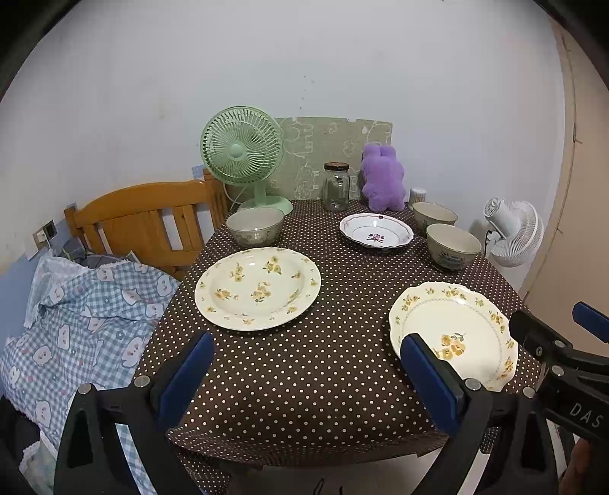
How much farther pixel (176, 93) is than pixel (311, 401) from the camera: 12 inches.
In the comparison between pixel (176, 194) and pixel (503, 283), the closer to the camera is pixel (503, 283).
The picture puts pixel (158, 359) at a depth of 11 inches.
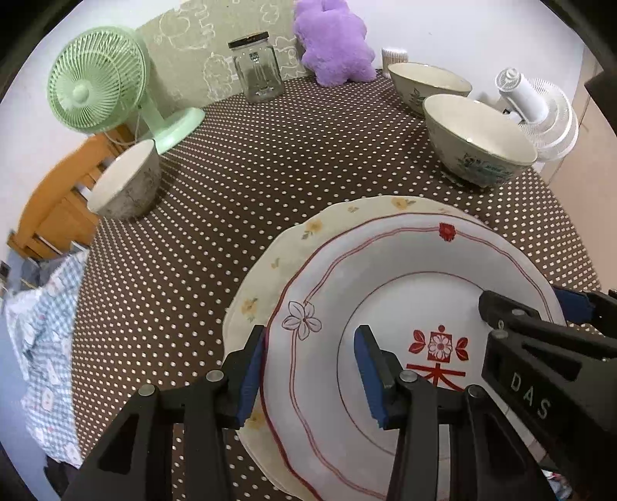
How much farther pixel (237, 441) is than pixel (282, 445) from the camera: 2 inches.
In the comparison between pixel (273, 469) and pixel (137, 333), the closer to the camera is pixel (273, 469).
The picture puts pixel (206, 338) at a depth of 7 inches.
